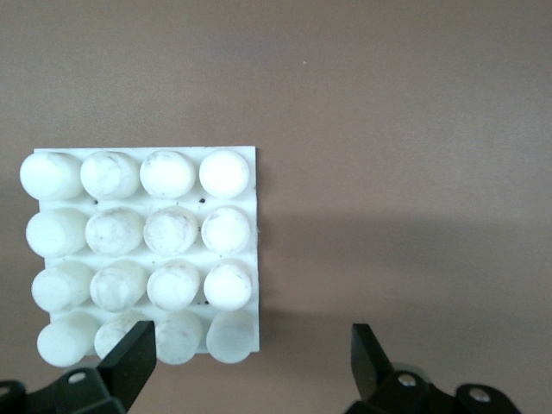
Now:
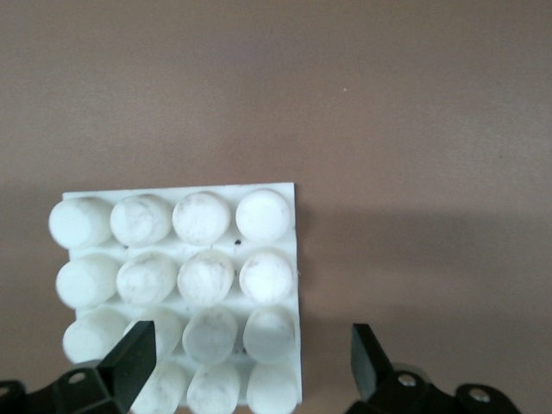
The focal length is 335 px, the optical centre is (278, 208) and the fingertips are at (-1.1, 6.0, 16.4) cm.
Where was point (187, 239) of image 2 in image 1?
[153, 193]
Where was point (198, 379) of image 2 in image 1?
[161, 325]
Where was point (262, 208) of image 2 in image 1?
[224, 165]
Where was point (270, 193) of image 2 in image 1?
[232, 153]
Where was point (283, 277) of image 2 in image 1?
[241, 229]
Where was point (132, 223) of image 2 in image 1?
[101, 176]
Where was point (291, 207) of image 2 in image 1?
[252, 168]
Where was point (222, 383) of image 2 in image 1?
[184, 328]
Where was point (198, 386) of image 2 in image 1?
[161, 331]
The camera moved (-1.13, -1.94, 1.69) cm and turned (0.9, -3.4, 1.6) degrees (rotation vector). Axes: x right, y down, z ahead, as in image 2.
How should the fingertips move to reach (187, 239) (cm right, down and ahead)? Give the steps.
Match in image 1: (153, 193)
Lens distortion: small
Corrected for the turn = (153, 193) rotated by (-0.9, 3.4, -1.6) degrees = (175, 202)
Disparity in y = 202 - 239 = -37 px
Pixels from centre = 202 - 208 = -6 px
Depth = (focal length * move down - pixels from centre * move ahead) / disparity = (335 * (-1.94) - (-6) * 1.69) / (-37) = (-649.9 - (-10.14)) / (-37) = -639.76 / (-37) = 17.3 cm
Right of the camera = (x - centre x) * depth / focal length = (187 - 278) * 17.3 / 335 = -4.7 cm
Down from the camera = (y - centre y) * depth / focal length = (239 - 208) * 17.3 / 335 = 1.6 cm
Offset = (right, down, depth) - fingertips = (-4.7, 1.6, 17.3) - (-1.1, 6.0, 16.4) = (-3.6, -4.4, 0.9) cm
Between the fingers? no
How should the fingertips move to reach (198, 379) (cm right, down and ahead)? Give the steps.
Match in image 1: (161, 325)
Lens distortion: small
Corrected for the turn = (161, 325) rotated by (-0.9, 3.4, -1.6) degrees = (186, 332)
Disparity in y = 332 - 379 = -47 px
Pixels from centre = 332 - 208 = 124 px
Depth = (focal length * move down - pixels from centre * move ahead) / disparity = (335 * (-1.94) - 124 * 1.69) / (-47) = (-649.9 - 209.56) / (-47) = -859.46 / (-47) = 18.3 cm
Right of the camera ≈ -4.4 cm
Down from the camera ≈ 9.5 cm
Offset = (right, down, depth) - fingertips = (-4.4, 9.5, 18.3) - (-1.1, 6.0, 16.4) = (-3.3, 3.5, 1.9) cm
Between the fingers? no
